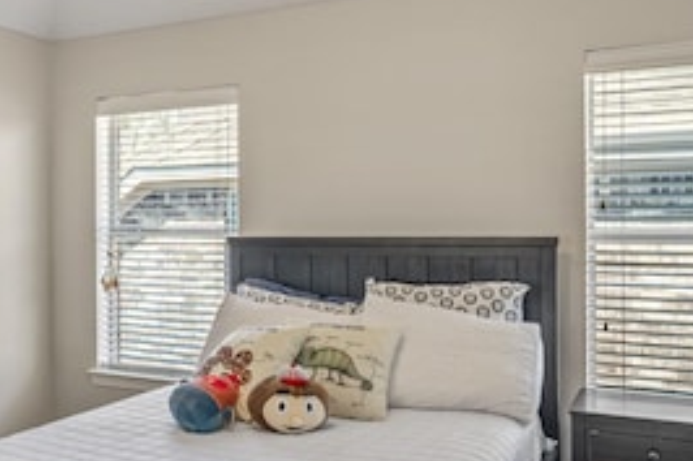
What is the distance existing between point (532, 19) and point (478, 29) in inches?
9.0

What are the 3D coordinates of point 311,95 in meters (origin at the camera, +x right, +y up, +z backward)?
(-0.19, 0.66, -3.86)

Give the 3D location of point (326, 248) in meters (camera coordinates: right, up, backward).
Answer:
(-0.11, -0.08, -3.69)

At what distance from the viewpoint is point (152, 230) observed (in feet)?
14.0

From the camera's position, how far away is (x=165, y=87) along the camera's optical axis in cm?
417

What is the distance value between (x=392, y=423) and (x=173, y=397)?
719 millimetres

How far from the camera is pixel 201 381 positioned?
2.59m

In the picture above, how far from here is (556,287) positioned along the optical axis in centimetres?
339

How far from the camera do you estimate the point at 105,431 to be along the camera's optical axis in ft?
7.94

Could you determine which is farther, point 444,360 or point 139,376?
point 139,376

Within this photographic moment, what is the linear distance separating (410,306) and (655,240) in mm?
1032

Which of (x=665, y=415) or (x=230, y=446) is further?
(x=665, y=415)

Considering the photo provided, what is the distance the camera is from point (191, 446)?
2301 mm

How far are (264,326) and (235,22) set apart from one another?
1.70 meters

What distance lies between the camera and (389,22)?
12.1 ft

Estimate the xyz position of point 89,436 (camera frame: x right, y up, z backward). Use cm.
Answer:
(-79, -63, -235)

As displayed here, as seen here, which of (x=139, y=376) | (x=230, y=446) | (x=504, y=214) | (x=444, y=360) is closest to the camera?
(x=230, y=446)

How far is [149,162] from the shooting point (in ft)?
14.0

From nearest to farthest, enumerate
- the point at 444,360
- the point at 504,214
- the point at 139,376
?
1. the point at 444,360
2. the point at 504,214
3. the point at 139,376

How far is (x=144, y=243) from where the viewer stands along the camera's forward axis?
4.29 meters

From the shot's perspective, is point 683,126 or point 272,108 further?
point 272,108

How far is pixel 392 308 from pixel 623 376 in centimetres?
102

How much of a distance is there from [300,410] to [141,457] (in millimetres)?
544
